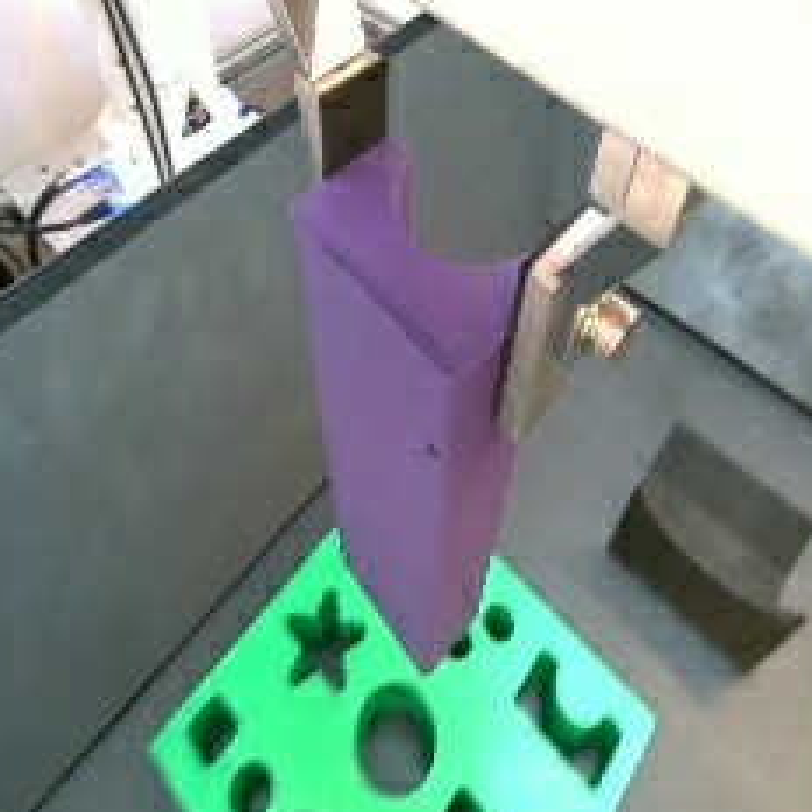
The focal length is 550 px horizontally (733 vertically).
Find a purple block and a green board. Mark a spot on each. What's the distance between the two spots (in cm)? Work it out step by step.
Purple block: at (407, 344), depth ≈ 13.1 cm
Green board: at (526, 747), depth ≈ 34.2 cm
Difference across the image ≈ 18.5 cm
Depth difference = 34.2 − 13.1 = 21.1 cm
Straight-line distance = √(difference across the image² + depth difference²) = √(18.5² + 21.1²) = 28.1 cm
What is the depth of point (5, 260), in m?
0.778
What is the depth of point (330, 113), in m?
0.147
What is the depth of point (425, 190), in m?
0.537
